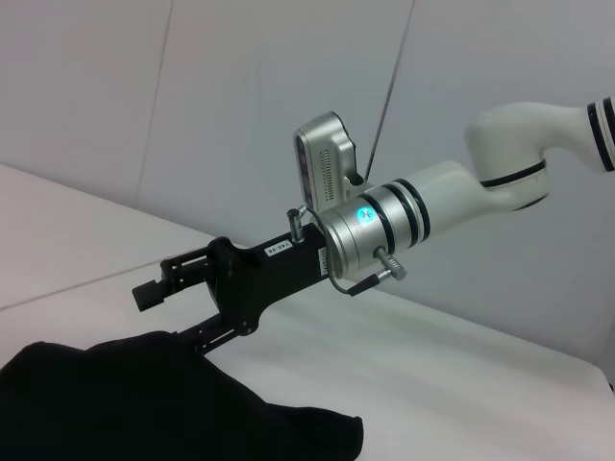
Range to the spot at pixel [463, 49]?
Roughly 30.8 inches from the viewpoint.
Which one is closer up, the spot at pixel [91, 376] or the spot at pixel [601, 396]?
It looks like the spot at pixel [91, 376] is nearer.
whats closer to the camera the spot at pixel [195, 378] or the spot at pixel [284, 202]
It looks like the spot at pixel [195, 378] is nearer.
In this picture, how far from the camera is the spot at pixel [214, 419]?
Close to 16.5 inches.
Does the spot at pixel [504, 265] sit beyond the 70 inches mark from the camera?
No
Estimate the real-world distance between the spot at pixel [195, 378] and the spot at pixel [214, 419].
Approximately 1.9 inches.
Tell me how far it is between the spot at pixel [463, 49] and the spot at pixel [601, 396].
Roughly 18.2 inches.
